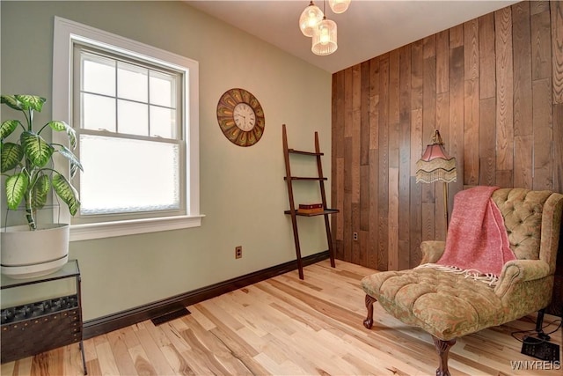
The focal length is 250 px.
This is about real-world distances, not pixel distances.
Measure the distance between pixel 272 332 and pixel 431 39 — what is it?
3196 millimetres

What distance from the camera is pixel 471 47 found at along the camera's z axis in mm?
2373

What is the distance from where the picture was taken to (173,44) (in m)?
2.11

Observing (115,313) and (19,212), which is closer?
(19,212)

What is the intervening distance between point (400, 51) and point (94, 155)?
3.19 metres

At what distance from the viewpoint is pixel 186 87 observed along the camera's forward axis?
2199 mm

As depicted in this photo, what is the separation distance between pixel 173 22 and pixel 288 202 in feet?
6.83

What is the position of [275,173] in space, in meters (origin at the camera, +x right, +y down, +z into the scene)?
(-0.07, -0.17, 2.87)

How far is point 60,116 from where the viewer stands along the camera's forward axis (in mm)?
1625

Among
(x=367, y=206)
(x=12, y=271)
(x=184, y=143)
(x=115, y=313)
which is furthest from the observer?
(x=367, y=206)

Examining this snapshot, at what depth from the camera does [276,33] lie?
2.61 meters

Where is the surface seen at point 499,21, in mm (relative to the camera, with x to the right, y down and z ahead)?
(1954, -1492, 2229)

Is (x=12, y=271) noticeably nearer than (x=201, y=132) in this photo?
Yes

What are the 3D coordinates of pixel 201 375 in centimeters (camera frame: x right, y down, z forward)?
(-45, 107, 141)

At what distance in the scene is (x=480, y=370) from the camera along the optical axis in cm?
144

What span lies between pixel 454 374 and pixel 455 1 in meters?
2.78

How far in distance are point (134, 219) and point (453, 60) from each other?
329cm

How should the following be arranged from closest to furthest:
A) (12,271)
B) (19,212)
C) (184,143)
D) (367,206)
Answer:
1. (12,271)
2. (19,212)
3. (184,143)
4. (367,206)

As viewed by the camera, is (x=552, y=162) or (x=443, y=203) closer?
(x=552, y=162)

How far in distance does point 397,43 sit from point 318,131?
130 cm

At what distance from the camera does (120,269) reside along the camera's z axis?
1.85 meters

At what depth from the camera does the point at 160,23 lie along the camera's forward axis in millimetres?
2039

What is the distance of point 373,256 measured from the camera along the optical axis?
121 inches
